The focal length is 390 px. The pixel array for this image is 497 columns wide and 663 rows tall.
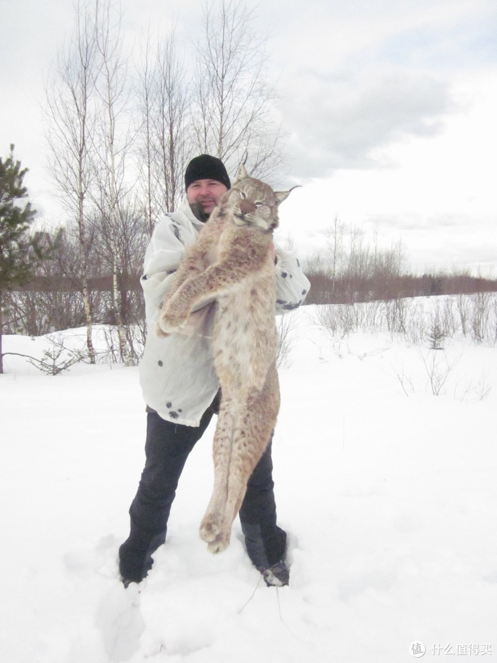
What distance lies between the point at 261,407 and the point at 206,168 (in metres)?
1.52

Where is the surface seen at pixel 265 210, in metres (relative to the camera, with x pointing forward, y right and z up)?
(1.90, 0.09, 0.59)

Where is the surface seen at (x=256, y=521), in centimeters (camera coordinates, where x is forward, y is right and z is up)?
(293, 6, -144)

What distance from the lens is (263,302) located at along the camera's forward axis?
6.30 ft

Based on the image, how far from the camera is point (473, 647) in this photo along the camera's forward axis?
221 cm

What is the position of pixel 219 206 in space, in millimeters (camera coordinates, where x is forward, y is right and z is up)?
(2049, -152, 662)

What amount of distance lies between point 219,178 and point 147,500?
2199mm

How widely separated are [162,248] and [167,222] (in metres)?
0.27

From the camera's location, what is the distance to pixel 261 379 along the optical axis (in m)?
1.89

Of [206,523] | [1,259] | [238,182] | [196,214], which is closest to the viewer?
[206,523]

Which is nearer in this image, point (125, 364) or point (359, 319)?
point (125, 364)

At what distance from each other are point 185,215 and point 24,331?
2532 cm

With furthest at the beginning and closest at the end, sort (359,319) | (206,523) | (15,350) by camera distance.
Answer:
(359,319)
(15,350)
(206,523)

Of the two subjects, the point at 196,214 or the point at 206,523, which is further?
the point at 196,214

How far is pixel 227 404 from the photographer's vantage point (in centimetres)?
190

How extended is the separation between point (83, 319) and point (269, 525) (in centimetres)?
2454

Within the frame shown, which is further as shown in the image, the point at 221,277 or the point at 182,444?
the point at 182,444

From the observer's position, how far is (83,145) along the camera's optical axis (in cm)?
1305

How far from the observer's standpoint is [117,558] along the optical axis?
2945 mm

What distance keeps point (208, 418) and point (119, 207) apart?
11965 mm

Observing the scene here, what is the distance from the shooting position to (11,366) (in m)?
14.5

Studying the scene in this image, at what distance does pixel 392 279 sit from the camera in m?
24.5

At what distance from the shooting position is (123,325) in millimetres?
13867
